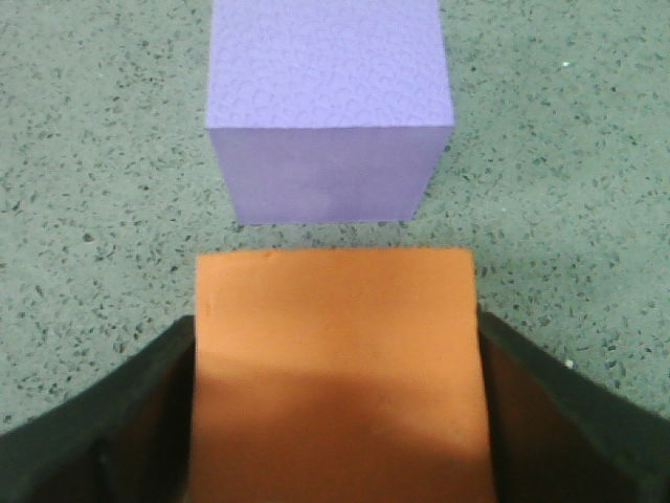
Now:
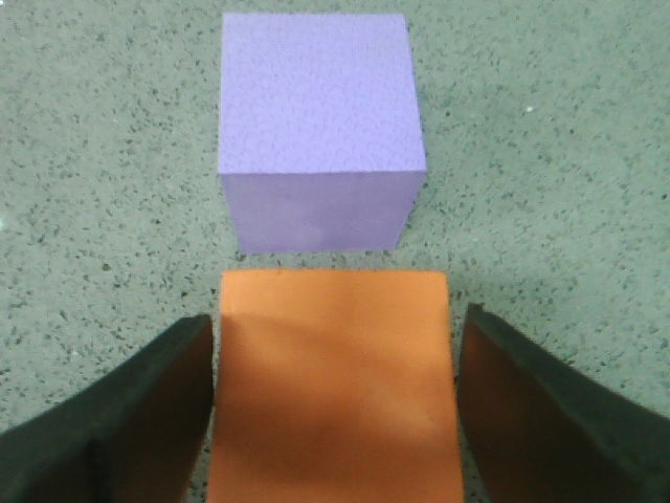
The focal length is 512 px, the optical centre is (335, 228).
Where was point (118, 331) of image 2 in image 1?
[100, 309]
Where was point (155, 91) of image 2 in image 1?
[145, 43]
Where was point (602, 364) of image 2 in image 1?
[647, 350]
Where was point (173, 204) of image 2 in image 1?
[163, 169]
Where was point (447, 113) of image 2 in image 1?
[472, 68]
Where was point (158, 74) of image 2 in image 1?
[150, 25]
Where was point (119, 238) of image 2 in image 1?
[103, 205]
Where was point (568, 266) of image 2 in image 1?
[610, 240]
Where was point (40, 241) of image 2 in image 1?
[15, 208]
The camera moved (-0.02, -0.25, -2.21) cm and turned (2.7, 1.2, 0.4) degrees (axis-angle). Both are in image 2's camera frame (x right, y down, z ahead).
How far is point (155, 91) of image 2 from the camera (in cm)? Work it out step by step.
Same point in image 1: (145, 43)
Lens distortion: small
Without the rotation = (145, 43) rotated by (-2.7, -1.2, -0.4) degrees = (135, 70)
Shift in y = 70 - 91 = -21 px
Pixels from centre = 70 - 228 = -158 px
Depth = (focal length * move down - pixels from centre * move ahead) / shift = (512 * (-0.25) - (-158) * (-2.21)) / (-21) = (-128 - 349.18) / (-21) = -477.18 / (-21) = 22.7 cm
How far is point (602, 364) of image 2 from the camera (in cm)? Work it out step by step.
Same point in image 1: (647, 350)
Lens distortion: small
Without the rotation = (647, 350) rotated by (-2.7, -1.2, -0.4) degrees = (637, 372)
Shift in x = 637 - 602 = 35 px
Pixels from centre = 637 - 335 = 302 px
Depth = (focal length * move right - pixels from centre * move ahead) / shift = (512 * (-0.02) - 302 * (-2.21)) / 35 = (-10.24 - (-667.42)) / 35 = 657.18 / 35 = 18.8 cm
